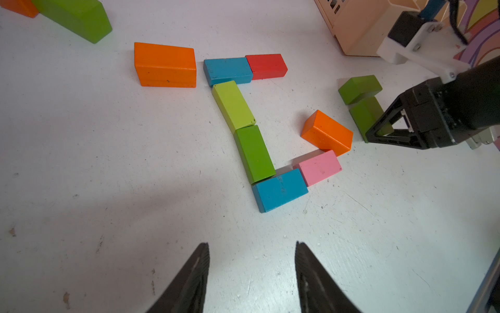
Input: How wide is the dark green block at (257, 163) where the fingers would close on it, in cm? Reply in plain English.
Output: I'd put it at 3.1 cm.
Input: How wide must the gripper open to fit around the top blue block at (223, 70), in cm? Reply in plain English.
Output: Around 3.1 cm across.
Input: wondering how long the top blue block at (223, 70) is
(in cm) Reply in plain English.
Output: I'd say 6.1 cm.
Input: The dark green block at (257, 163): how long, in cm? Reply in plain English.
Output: around 6.0 cm
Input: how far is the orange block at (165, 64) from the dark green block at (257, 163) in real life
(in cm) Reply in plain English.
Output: I'd say 13.8 cm.
